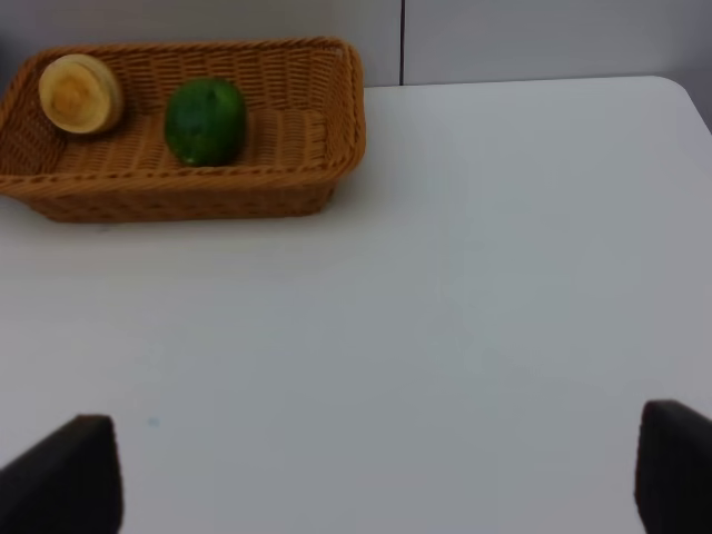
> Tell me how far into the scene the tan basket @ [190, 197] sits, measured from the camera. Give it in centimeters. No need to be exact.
Around 51 centimeters
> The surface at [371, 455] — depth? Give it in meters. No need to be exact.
Around 0.40 meters
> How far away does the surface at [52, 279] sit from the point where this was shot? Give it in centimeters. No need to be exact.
Around 51 centimeters
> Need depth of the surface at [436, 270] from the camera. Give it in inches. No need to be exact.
Around 20 inches
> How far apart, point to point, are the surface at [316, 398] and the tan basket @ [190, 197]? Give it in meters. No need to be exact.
Around 0.19 meters
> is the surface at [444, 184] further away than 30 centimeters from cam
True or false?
True
